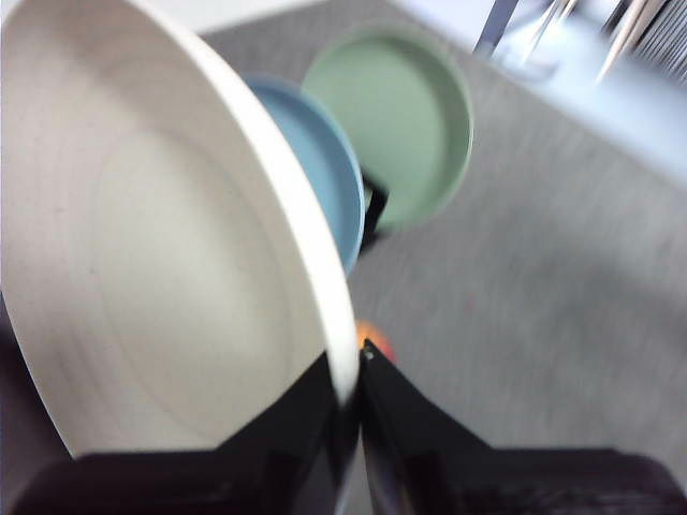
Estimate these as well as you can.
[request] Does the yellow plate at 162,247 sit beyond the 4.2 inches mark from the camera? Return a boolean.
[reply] true
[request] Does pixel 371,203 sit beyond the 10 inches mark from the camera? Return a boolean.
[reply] true
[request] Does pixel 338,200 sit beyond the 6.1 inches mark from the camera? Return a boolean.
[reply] true
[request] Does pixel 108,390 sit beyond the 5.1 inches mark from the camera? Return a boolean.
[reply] true
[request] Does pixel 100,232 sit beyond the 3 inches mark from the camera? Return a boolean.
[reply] true
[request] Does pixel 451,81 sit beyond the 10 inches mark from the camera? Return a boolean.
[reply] true
